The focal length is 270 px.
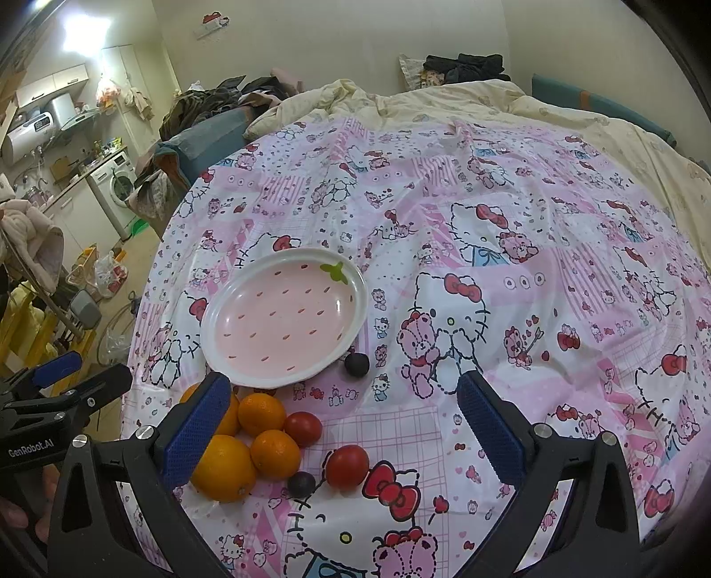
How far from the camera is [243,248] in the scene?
1.325 feet

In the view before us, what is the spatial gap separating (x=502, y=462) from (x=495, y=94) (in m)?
1.359

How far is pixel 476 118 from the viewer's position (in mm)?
769

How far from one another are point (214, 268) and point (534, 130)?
3.052ft

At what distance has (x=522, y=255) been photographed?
0.286m

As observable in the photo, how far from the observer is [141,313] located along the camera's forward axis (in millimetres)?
374

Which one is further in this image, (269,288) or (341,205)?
(341,205)

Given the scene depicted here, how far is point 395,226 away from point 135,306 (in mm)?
1469

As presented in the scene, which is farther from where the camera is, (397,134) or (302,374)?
(397,134)

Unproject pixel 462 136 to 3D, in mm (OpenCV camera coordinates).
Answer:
(254, -344, 479)

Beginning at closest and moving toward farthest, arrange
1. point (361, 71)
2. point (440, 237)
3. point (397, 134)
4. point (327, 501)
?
point (327, 501)
point (440, 237)
point (397, 134)
point (361, 71)

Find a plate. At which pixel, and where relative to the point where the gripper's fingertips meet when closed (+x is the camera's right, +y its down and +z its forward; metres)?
(284,320), offset (-0.071, -0.008, 0.184)

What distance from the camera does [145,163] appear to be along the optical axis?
0.762 m

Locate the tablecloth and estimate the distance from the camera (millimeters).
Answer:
[444,222], 361 millimeters

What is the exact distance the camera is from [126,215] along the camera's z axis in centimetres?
195.6

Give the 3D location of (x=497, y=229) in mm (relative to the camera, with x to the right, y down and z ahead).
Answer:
(210, -92, 328)

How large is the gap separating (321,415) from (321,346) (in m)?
0.072

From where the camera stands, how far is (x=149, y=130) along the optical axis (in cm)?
200.3

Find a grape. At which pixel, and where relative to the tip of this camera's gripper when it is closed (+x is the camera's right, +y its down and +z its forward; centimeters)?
(301, 483), offset (-3.6, 11.2, 5.0)

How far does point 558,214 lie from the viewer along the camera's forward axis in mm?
298
